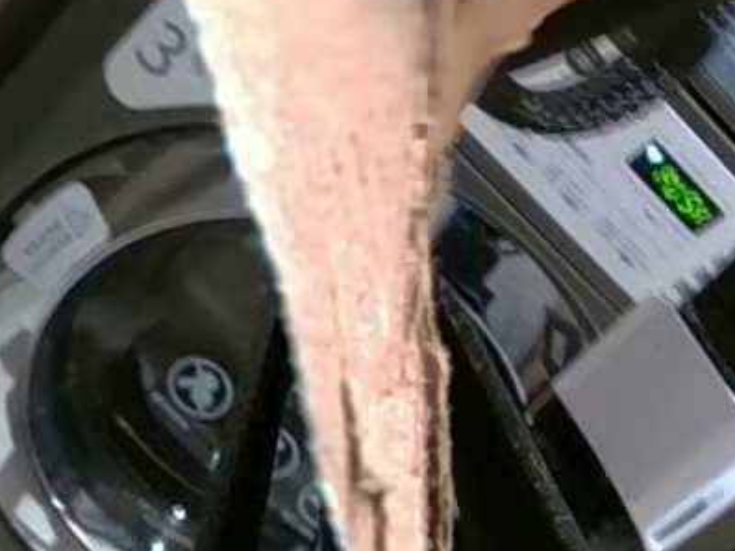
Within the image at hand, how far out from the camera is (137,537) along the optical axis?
3.461ft

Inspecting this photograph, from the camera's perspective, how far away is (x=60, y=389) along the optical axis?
988 mm

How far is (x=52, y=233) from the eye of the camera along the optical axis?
900 millimetres

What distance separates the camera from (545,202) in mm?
778

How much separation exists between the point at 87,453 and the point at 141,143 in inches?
12.21

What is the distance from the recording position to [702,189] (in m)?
0.749

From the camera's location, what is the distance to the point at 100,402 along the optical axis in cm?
99.0

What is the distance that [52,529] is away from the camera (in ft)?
3.466

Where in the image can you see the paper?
(343, 206)

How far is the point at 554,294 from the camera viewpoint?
0.813 m

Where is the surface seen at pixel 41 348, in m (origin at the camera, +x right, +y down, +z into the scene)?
(-0.266, 0.059, 0.958)

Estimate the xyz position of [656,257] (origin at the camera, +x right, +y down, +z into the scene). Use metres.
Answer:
(0.179, -0.010, 0.781)
